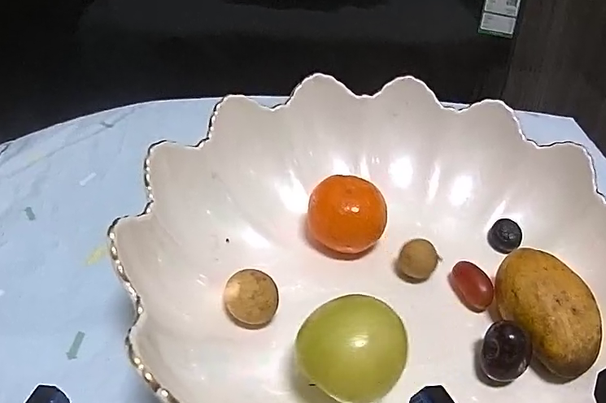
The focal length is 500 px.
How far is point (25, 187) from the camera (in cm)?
32.8
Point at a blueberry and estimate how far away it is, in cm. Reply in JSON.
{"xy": [503, 234], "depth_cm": 27.4}
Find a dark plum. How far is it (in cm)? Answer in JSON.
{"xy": [506, 349], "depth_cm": 20.8}
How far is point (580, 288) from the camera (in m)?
0.212
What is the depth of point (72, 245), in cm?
29.0
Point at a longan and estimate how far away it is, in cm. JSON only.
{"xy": [249, 298], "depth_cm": 23.3}
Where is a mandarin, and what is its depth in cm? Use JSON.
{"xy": [346, 214], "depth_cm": 26.1}
